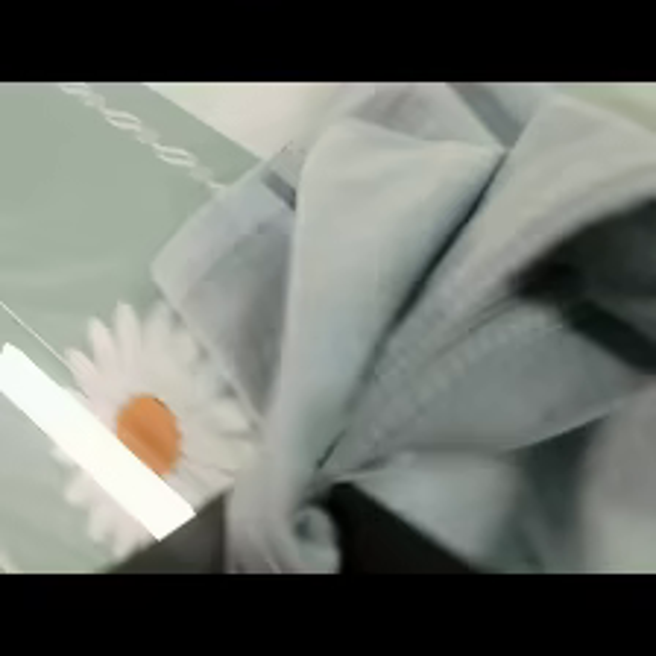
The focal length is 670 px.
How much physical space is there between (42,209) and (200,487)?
162mm

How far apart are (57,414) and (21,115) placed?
153mm

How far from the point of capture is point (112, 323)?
0.32m

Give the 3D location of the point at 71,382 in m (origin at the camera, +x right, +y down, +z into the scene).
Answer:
(-0.106, 0.009, 0.335)

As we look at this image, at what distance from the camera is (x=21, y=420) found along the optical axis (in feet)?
1.17

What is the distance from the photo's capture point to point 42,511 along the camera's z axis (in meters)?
0.35

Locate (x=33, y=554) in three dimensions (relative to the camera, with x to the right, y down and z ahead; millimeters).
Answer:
(-133, 101, 357)

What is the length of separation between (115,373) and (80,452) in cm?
4.8

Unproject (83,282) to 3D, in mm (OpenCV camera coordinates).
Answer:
(-98, -40, 327)

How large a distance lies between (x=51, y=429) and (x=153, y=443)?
7.0 centimetres

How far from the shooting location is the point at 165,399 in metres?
0.30

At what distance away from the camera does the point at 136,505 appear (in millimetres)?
319

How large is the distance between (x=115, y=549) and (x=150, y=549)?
199mm

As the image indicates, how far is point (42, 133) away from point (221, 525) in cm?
25.7

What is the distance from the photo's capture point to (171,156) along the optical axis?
0.972ft

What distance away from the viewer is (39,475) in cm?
35.2

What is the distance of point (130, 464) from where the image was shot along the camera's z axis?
319 millimetres

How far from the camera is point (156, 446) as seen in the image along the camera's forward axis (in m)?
0.31
